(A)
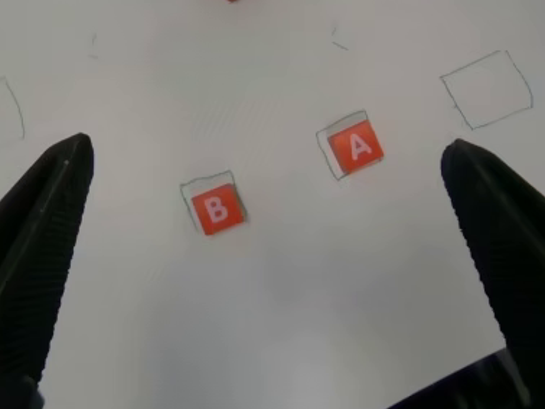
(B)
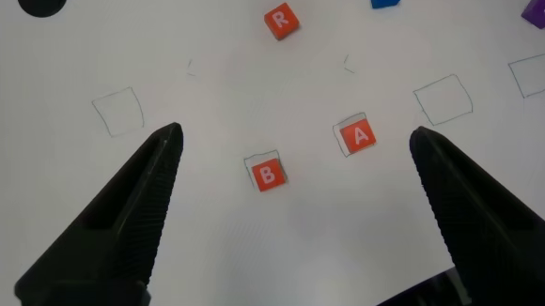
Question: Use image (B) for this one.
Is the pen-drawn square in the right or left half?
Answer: right

